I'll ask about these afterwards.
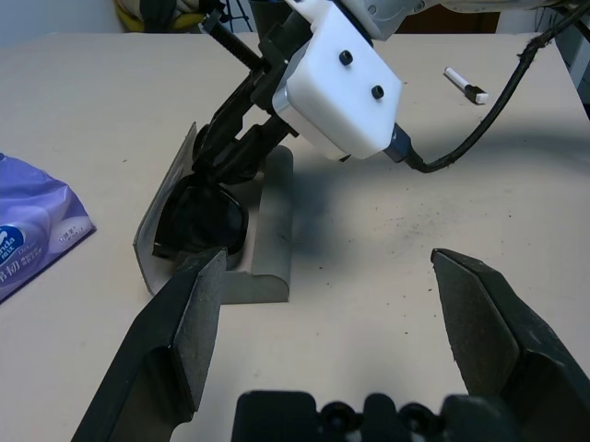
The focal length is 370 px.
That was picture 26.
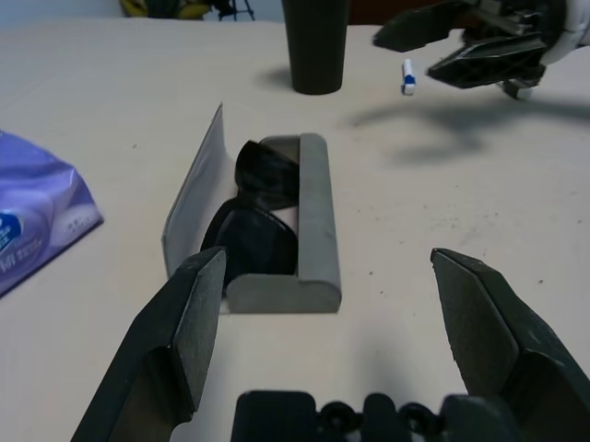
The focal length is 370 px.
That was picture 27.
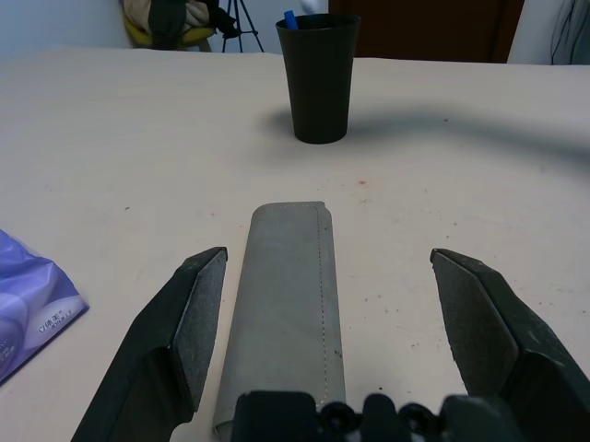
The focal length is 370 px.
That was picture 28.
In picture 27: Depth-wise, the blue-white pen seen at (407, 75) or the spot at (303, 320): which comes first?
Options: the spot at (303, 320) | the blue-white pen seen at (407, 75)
the spot at (303, 320)
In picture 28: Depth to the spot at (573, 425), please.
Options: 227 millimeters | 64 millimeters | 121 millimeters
64 millimeters
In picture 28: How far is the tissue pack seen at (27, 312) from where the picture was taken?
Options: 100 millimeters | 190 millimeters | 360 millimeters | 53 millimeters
190 millimeters
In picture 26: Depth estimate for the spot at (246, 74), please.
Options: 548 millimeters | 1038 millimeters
548 millimeters
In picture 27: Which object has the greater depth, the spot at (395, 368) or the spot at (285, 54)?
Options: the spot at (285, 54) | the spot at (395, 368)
the spot at (285, 54)
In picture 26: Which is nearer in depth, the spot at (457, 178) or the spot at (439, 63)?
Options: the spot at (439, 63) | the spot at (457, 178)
the spot at (457, 178)
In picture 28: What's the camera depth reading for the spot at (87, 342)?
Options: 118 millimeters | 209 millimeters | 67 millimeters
209 millimeters
